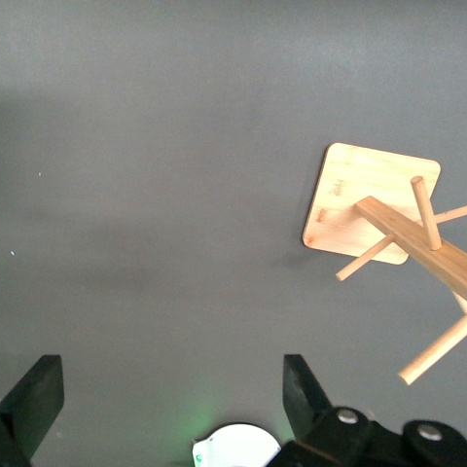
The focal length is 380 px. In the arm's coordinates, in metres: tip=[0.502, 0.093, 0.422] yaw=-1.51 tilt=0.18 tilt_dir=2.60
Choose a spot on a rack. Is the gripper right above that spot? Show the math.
Rack: at (407, 225)
Spot straight below the gripper: (210, 199)
Gap right in the picture ~ 0.225 m
Gap up in the picture ~ 0.000 m
Picture right, in the arm's axes = (cos(yaw), sin(yaw)) = (cos(-1.51), sin(-1.51)) = (0.061, -0.998)
Picture up, in the arm's axes = (-sin(yaw), cos(yaw)) = (0.998, 0.061)
Move = gap right * picture right + gap up * picture up = 0.225 * (0.061, -0.998) + 0.000 * (0.998, 0.061) = (0.014, -0.225) m
Target = tip + move = (0.502, 0.093) + (0.014, -0.225) = (0.516, -0.132) m
Length of the move = sqrt(0.014**2 + (-0.225)**2) = 0.225 m
Lined up (within 0.02 m)? 0.225 >= 0.02, so no
